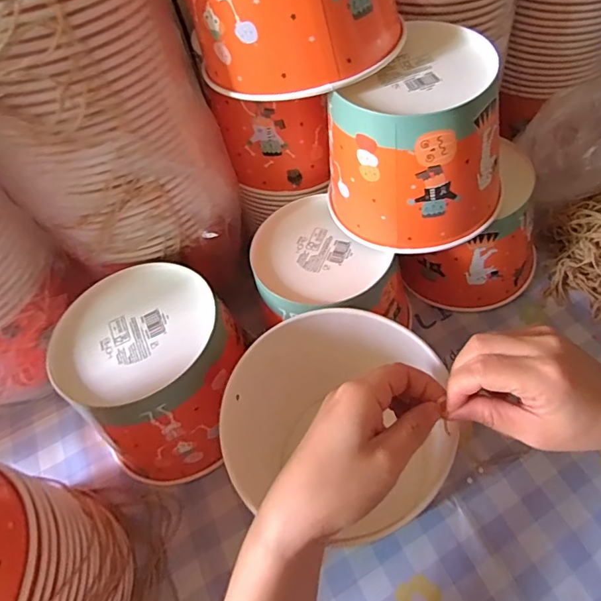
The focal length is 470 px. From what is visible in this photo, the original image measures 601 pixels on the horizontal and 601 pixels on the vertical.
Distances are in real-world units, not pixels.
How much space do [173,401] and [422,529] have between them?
0.233 meters

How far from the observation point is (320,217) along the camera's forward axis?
46.1 centimetres

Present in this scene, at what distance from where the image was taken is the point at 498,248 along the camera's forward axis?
439 mm

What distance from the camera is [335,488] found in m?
0.250

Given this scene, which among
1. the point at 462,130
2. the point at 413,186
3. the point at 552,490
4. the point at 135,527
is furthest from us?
the point at 135,527

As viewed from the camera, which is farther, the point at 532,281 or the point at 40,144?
the point at 532,281

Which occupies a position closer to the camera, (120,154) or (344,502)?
(344,502)

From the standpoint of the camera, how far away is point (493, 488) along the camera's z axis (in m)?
0.422

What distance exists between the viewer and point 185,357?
1.318 feet

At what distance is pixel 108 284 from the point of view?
1.461 ft

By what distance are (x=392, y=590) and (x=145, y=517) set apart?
0.220 metres

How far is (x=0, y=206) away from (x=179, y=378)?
0.194 m

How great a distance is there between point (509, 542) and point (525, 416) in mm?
196

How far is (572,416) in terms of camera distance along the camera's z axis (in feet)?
0.815

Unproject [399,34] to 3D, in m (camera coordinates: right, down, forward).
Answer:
(0.080, -0.215, 0.350)

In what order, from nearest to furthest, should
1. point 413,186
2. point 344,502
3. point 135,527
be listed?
point 344,502 → point 413,186 → point 135,527

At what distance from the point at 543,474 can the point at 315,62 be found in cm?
39.7

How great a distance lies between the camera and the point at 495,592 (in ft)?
1.268

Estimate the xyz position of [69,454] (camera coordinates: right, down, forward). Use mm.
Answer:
(-214, 141, 521)

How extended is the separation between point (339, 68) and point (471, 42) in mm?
116

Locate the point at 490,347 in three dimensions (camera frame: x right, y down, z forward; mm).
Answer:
(111, 26, 266)

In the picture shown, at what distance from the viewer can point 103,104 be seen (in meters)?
0.331

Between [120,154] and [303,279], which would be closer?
[120,154]
